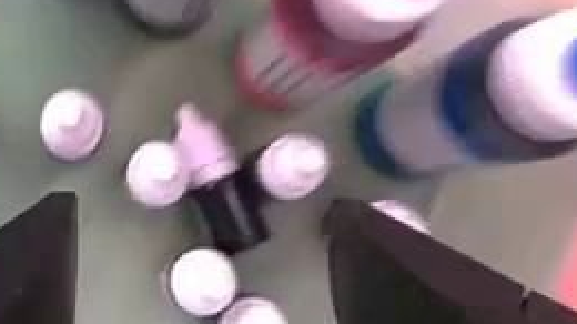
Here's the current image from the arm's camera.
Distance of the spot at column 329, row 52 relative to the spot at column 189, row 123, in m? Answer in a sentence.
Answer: The 3D distance between the spot at column 189, row 123 and the spot at column 329, row 52 comes to 0.06 m.
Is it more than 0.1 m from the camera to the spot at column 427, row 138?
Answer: yep
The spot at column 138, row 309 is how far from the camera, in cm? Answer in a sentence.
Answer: Relative to the camera, the spot at column 138, row 309 sits at a depth of 23 cm.
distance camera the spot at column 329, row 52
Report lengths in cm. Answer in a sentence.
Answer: Looking through the camera, the spot at column 329, row 52 is about 18 cm away.
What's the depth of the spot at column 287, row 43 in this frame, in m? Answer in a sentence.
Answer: The depth of the spot at column 287, row 43 is 0.19 m.
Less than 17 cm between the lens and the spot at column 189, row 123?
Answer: nope
